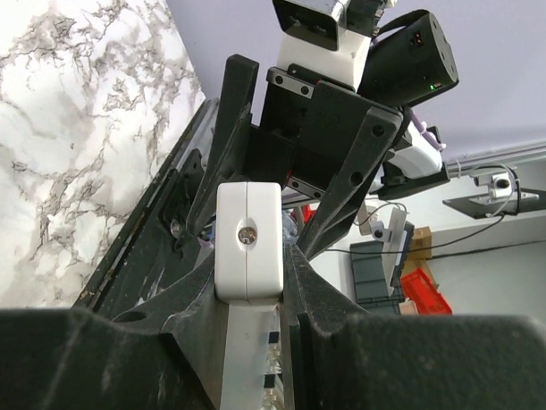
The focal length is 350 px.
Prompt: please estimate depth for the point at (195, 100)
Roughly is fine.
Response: 27 in from the camera.

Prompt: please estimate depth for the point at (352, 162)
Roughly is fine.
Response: 9 in from the camera.

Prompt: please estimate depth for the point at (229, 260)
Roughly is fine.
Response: 4 in from the camera.

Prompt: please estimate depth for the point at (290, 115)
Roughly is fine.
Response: 10 in from the camera.

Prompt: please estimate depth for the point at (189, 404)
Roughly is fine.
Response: 3 in from the camera.

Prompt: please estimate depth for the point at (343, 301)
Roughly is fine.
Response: 3 in from the camera.

